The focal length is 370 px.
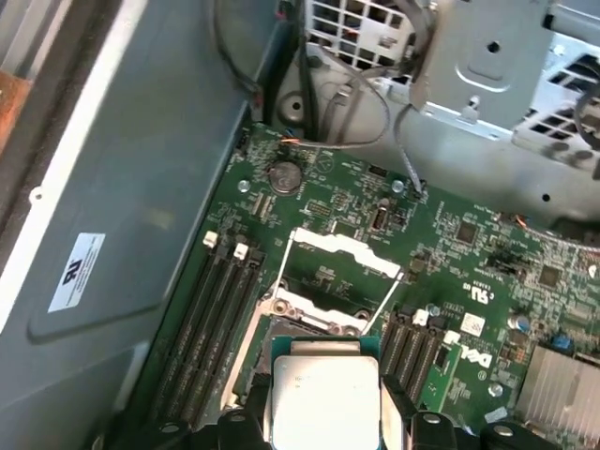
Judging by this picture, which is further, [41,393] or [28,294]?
[41,393]

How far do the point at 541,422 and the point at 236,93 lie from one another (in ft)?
0.884

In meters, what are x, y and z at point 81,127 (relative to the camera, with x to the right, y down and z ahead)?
(-0.057, -0.027, 0.096)

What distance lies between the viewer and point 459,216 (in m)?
0.241

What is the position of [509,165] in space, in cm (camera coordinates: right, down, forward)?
(14.7, -4.5, 25.8)

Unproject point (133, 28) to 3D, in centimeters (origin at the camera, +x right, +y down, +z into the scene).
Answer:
(-4.5, -5.4, 9.9)

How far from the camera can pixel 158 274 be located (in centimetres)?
21.3

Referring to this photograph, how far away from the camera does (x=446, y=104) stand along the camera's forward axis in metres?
0.164

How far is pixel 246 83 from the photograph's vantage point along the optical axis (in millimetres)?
195

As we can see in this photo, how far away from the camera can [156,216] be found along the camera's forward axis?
18.1cm

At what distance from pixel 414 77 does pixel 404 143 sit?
0.076 meters

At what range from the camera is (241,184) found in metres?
0.246

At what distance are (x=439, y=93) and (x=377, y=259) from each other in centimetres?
11.0

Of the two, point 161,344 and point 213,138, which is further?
point 161,344

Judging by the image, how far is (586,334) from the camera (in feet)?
0.759

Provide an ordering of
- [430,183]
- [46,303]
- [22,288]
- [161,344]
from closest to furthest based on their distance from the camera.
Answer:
1. [22,288]
2. [46,303]
3. [161,344]
4. [430,183]

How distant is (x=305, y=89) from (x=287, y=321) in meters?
0.160

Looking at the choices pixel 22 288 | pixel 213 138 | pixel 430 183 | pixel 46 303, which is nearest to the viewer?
pixel 22 288

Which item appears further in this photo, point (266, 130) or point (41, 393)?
point (266, 130)

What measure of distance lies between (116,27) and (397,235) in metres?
0.191

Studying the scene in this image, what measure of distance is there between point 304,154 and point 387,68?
0.076 metres

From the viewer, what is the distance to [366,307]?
23.7 centimetres

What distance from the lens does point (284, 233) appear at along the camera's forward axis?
0.243m
